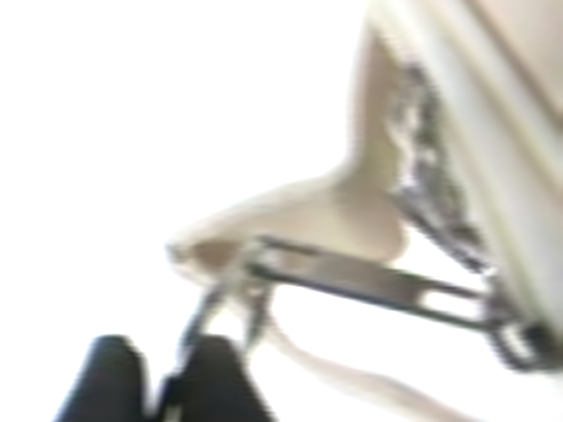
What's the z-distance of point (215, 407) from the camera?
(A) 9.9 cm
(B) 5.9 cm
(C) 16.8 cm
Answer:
A
